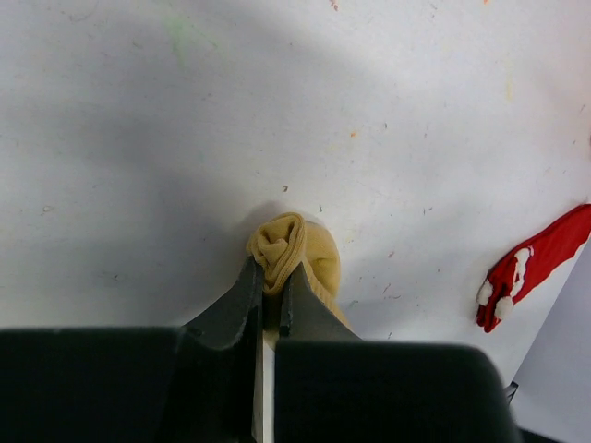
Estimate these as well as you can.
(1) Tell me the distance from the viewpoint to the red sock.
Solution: Approx. 376 millimetres.
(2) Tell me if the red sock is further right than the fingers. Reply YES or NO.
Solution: YES.
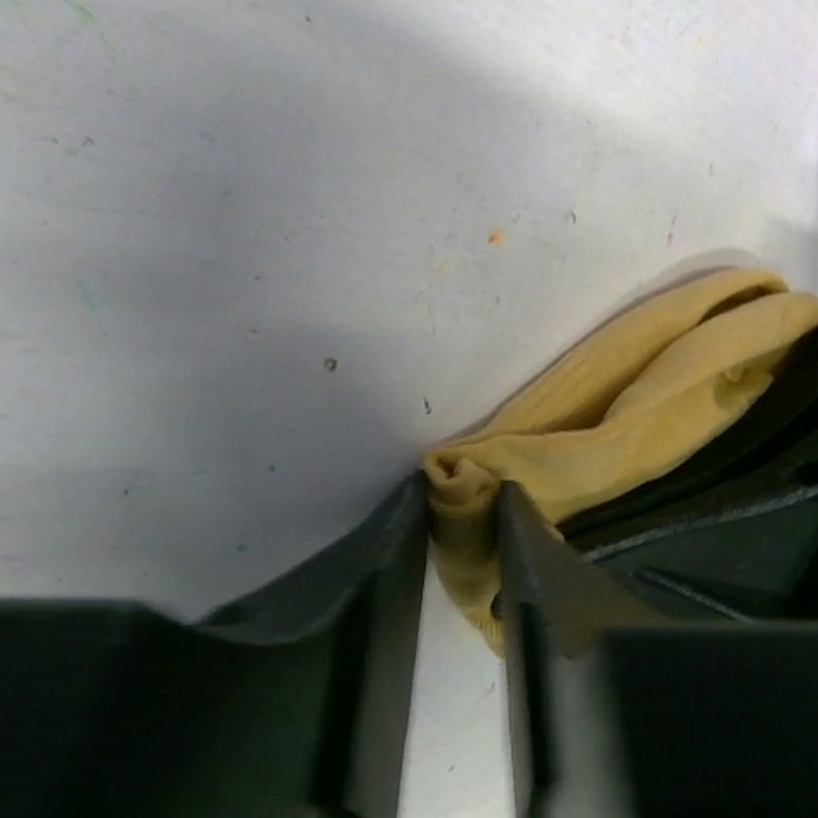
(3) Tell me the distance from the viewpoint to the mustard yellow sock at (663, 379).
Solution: Approx. 164 millimetres.
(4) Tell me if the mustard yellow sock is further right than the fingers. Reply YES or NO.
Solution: YES.
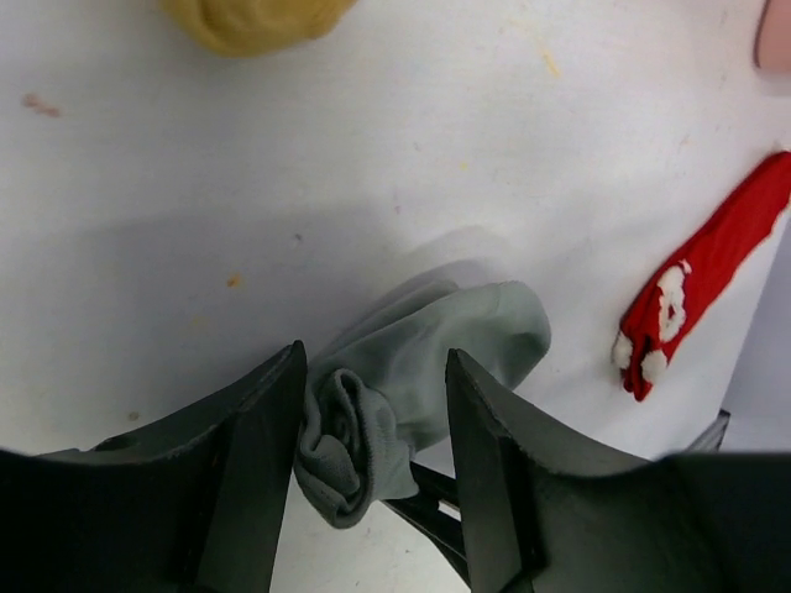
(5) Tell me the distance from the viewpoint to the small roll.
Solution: Approx. 96 millimetres.
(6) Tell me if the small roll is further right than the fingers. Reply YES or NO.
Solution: NO.
